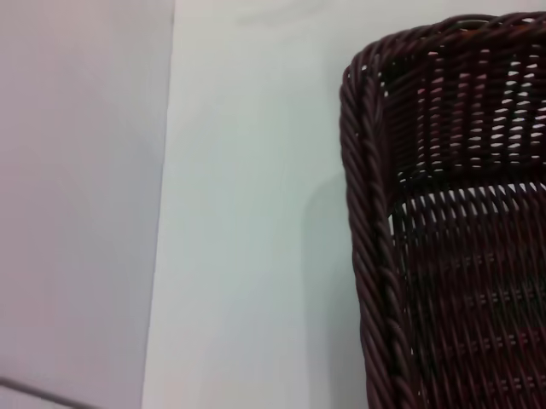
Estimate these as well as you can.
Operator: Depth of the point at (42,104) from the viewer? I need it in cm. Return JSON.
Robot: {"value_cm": 31.1}
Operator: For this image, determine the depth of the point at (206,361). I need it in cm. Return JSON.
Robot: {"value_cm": 36.7}
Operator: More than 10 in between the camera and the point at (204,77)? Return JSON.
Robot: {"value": true}
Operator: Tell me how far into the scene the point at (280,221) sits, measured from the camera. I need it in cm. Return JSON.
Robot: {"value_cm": 41.4}
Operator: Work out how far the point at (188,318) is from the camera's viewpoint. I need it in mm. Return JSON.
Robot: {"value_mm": 386}
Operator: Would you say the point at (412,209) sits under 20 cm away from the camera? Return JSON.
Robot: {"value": false}
